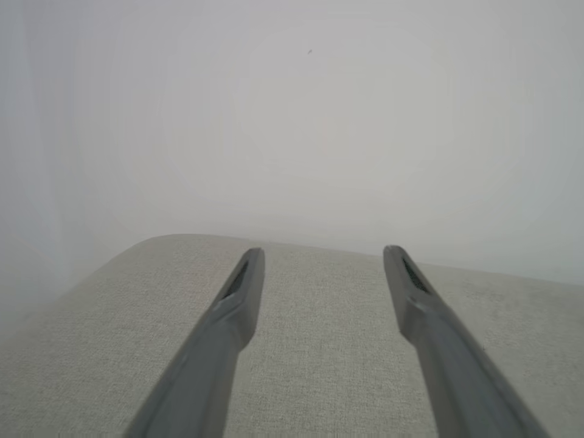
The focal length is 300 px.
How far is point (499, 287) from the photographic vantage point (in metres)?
0.39

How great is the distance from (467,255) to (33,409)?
2.475 ft

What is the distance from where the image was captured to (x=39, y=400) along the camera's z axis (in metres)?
0.25

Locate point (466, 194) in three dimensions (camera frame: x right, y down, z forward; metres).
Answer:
(0.381, -0.054, 0.617)

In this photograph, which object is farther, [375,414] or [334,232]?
[334,232]

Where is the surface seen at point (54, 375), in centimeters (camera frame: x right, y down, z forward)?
(-20.2, 13.4, 27.4)

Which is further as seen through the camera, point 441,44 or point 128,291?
point 441,44

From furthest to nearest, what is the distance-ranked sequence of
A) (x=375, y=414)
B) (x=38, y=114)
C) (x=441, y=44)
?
(x=38, y=114), (x=441, y=44), (x=375, y=414)

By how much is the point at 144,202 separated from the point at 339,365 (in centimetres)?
58.9

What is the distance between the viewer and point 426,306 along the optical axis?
6.9 centimetres

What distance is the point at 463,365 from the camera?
0.06 meters

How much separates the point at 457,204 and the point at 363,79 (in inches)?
13.30

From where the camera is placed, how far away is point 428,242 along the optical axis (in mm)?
671

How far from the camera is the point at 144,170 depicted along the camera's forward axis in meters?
0.67

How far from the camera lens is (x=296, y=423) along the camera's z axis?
240 mm

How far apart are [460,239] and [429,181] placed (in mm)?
167

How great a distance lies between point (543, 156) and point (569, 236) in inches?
8.98

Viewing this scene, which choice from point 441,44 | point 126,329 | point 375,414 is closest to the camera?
point 375,414

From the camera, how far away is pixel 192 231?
71.7 centimetres

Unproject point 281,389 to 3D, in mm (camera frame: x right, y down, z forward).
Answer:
(-9, 147, 265)

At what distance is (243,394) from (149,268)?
250mm

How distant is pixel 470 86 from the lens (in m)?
0.53
